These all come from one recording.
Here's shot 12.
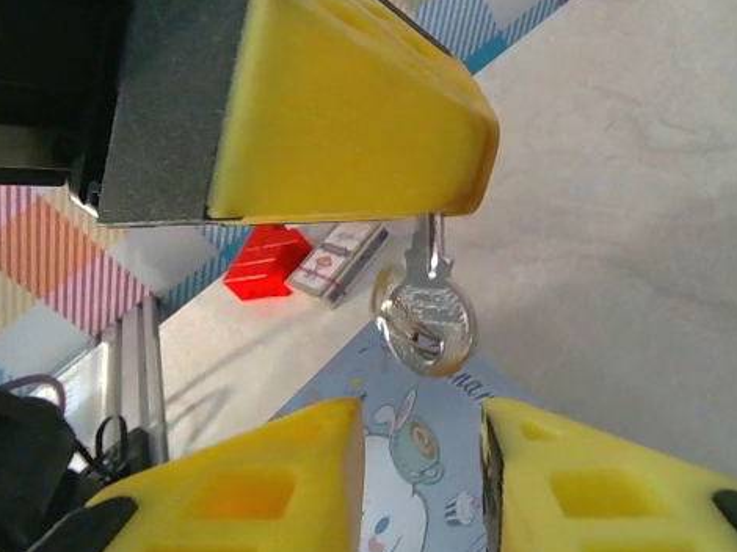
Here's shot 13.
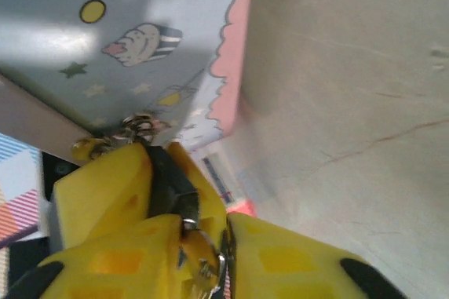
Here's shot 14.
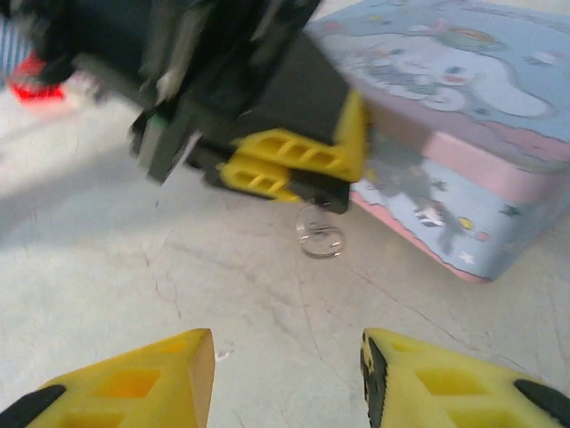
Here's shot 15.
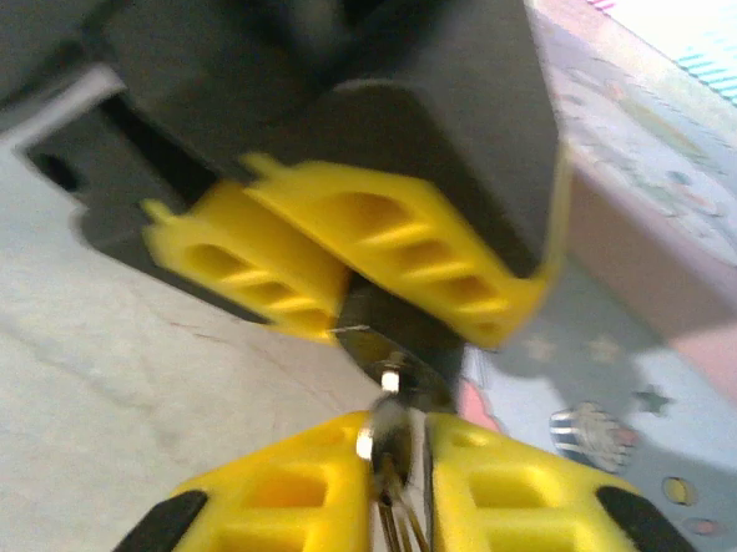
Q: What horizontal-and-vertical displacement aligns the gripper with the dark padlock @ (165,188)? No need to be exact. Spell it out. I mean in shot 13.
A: left: one centimetre and up: one centimetre
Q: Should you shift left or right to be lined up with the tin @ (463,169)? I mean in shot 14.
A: right
